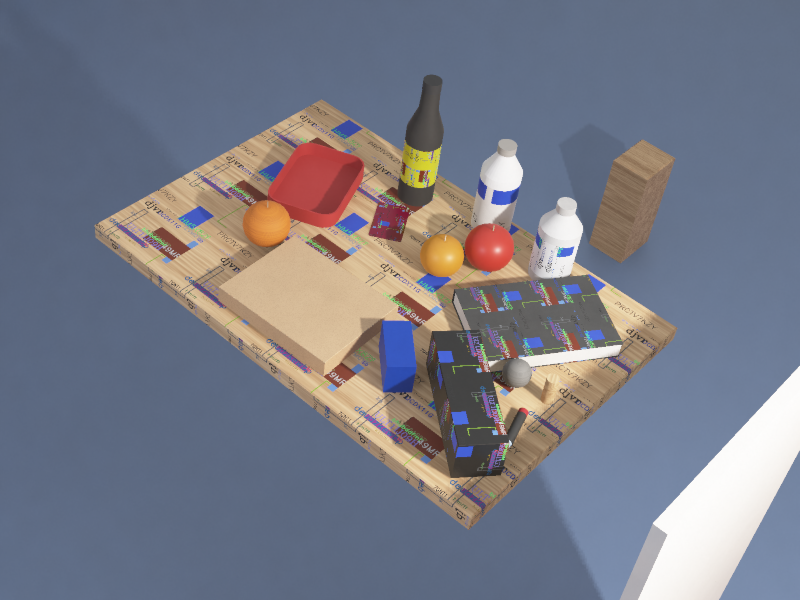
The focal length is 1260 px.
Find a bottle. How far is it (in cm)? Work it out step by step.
Pixel: (422, 147)
Edge pixels: (405, 137), (441, 143)
Size in pixels = sqrt((441 - 405)^2 + (143 - 137)^2) = 36 px
Real size ≈ 5.9 cm
Distance = focal length * real size / size in pixels = 1260 * 5.9 / 36 = 206.5 cm
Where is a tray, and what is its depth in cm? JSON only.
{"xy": [317, 184], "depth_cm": 209.1}
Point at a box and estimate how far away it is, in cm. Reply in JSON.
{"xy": [307, 304], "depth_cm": 185.4}
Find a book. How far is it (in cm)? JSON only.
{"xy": [539, 321], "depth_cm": 188.7}
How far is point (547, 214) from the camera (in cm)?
193.1
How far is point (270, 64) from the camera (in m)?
3.926
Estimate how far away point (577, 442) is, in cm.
298.5
